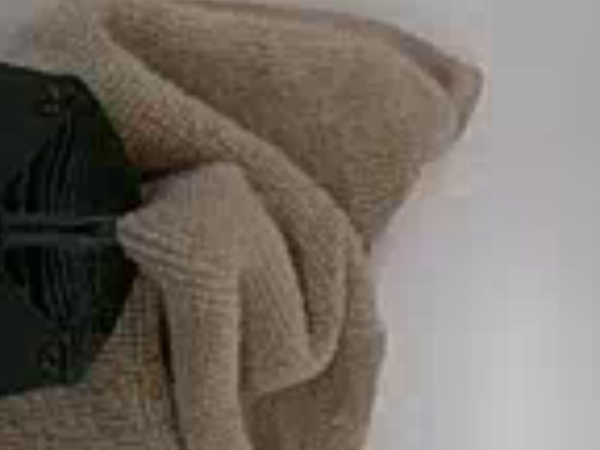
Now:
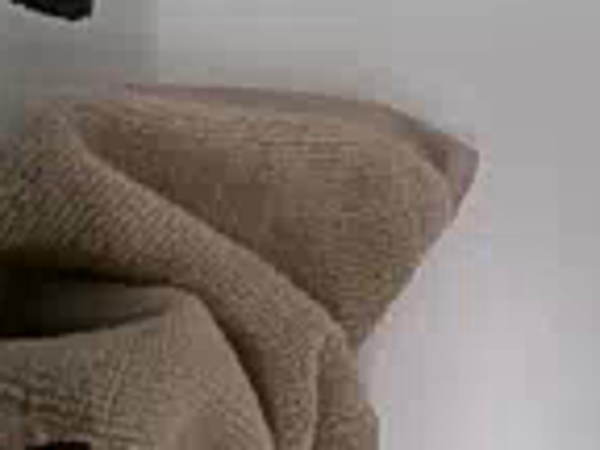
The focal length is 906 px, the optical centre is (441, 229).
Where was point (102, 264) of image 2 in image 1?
moved
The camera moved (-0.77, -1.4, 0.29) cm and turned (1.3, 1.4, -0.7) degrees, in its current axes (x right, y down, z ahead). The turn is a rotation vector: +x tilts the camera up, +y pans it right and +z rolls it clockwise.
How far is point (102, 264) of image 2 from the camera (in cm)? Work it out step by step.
Match in image 1: it moved, so can't triangulate
Depth by eye ≈ 21.8 cm
